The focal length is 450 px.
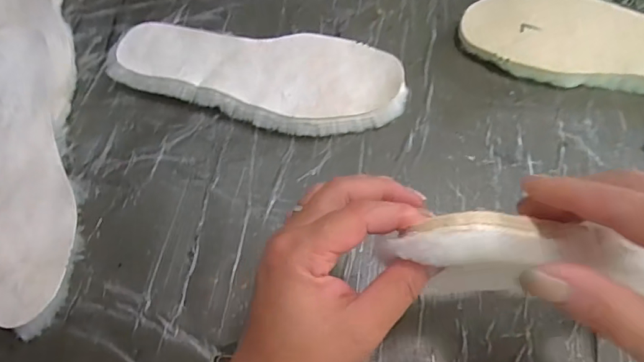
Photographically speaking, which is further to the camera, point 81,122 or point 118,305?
point 81,122

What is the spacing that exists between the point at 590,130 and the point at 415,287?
0.303 m

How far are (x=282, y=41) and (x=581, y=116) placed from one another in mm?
297

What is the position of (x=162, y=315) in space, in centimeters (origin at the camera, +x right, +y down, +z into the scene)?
(-12.9, 11.0, 36.3)

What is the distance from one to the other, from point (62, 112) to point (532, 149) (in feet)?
1.461

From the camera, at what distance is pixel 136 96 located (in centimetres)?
44.8

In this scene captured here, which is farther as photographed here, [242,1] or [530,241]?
[242,1]

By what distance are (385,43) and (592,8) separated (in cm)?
19.8

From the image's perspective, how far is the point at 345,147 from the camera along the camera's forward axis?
1.387ft

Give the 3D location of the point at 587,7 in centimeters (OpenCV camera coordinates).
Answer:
(25.6, -16.8, 43.0)

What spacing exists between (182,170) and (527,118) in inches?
12.93

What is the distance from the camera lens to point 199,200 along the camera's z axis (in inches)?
15.90

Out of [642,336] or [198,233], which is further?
[198,233]

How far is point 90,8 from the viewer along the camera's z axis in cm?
49.1

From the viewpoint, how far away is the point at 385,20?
47.7 centimetres

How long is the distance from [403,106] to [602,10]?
21.1 cm

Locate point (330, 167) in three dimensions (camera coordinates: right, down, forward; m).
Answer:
(0.008, -0.013, 0.417)

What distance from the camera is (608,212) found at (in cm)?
18.3

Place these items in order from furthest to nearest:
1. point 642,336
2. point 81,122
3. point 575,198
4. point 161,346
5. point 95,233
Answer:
point 81,122, point 95,233, point 161,346, point 575,198, point 642,336

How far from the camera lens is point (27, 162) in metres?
0.394

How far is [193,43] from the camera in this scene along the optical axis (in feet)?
1.468

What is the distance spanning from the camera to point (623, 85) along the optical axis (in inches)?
16.78

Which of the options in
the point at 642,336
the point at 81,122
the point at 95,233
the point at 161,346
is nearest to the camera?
the point at 642,336
